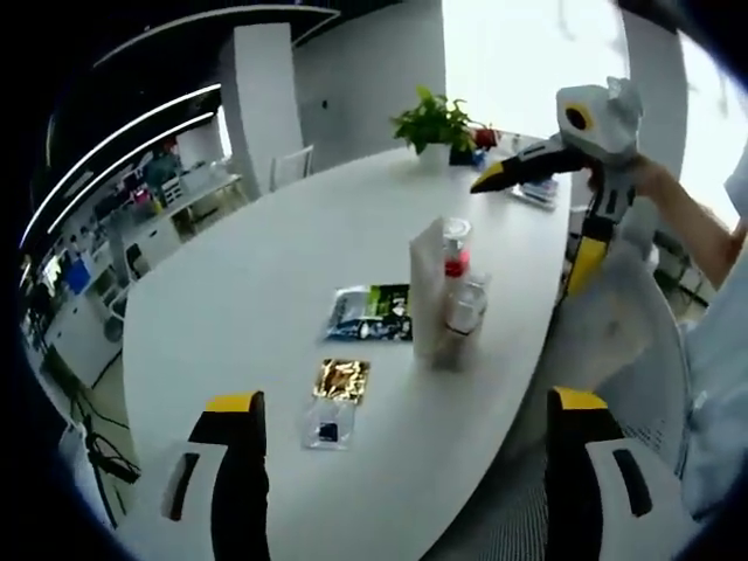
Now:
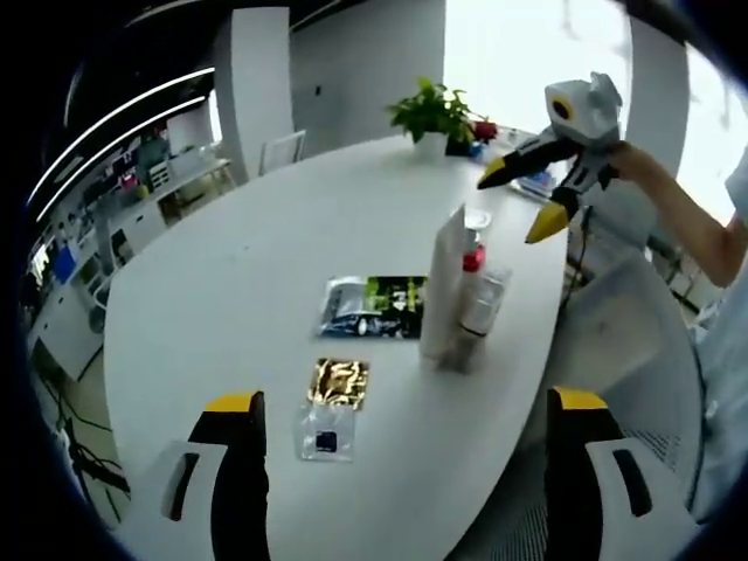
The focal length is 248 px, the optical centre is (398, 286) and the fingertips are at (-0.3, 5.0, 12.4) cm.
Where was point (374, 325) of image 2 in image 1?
[376, 329]
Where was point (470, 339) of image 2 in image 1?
[457, 339]
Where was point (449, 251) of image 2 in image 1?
[428, 259]
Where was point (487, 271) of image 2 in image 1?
[471, 276]
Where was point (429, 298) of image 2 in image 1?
[414, 302]
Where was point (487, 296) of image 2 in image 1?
[468, 298]
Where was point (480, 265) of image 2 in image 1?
[464, 271]
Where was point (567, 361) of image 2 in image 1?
[560, 361]
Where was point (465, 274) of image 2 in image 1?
[448, 279]
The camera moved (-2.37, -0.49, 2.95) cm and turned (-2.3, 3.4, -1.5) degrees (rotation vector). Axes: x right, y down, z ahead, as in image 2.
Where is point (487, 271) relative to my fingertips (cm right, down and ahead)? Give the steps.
Match in image 1: (471, 276)
Lens distortion: too large to triangulate
Depth ≈ 21.8 cm
Right of the camera ≈ 8.3 cm
Down from the camera ≈ -1.4 cm
From the fingertips = (right, down, depth) - fingertips = (8.3, -1.4, 21.8) - (-0.3, 5.0, 12.4) = (8.6, -6.4, 9.4) cm
Between the fingers? no
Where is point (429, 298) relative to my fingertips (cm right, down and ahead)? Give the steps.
Match in image 1: (414, 302)
Lens distortion: small
With the camera's turn undone = (414, 302) rotated by (2.3, -3.4, 1.5) degrees = (399, 292)
Shift in x = 399 - 429 = -30 px
Pixels from centre = 399 - 398 = 1 px
Depth = (focal length × move right - pixels from centre × move ahead) / shift = (248 × (-2.37) - 1 × 2.95) / (-30) = (-587.76 - 2.95) / (-30) = -590.71 / (-30) = 19.7 cm
Right of the camera = (x - centre x) × depth / focal length = (429 - 398) × 19.7 / 248 = 2.5 cm
Down from the camera = (y - centre y) × depth / focal length = (298 - 286) × 19.7 / 248 = 1.0 cm
From the fingertips = (right, down, depth) - fingertips = (2.5, 1.0, 19.7) - (-0.3, 5.0, 12.4) = (2.8, -4.0, 7.3) cm
Between the fingers? no
